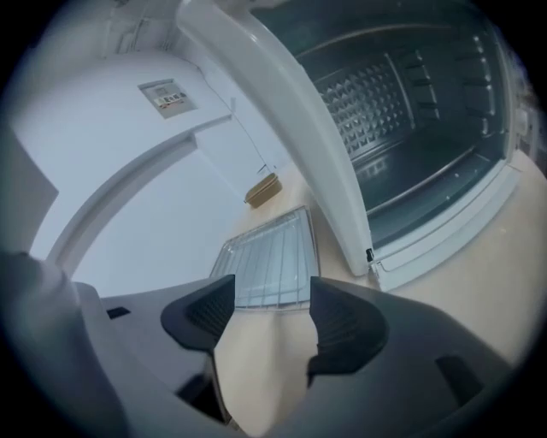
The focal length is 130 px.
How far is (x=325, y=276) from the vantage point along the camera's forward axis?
176 millimetres

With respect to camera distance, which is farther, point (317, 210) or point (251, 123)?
point (251, 123)

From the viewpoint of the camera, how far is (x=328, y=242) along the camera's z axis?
214mm

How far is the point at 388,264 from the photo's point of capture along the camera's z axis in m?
0.106

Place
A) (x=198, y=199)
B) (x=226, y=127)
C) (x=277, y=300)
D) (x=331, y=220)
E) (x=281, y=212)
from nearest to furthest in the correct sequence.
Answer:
1. (x=331, y=220)
2. (x=277, y=300)
3. (x=281, y=212)
4. (x=198, y=199)
5. (x=226, y=127)

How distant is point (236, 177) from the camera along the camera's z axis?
4.549 feet

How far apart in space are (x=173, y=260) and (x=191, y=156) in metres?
0.963

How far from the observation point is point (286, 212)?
331mm

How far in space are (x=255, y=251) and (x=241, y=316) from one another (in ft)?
0.534

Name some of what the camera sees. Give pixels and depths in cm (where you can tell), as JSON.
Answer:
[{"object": "oven door", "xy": [453, 227]}, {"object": "tray", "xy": [268, 256], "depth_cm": 28.9}]

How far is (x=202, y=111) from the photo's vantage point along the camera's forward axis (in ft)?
3.467

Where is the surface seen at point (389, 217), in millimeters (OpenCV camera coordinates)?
(151, 1, 132)

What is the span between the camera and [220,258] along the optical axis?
1.309 ft

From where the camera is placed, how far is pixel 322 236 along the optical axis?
23.1 centimetres

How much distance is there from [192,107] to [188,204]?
3.453 ft

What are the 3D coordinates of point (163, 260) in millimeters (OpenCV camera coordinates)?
(-816, 330, 777)

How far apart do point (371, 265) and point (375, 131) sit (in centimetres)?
30.3

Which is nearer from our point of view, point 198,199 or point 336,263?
point 336,263
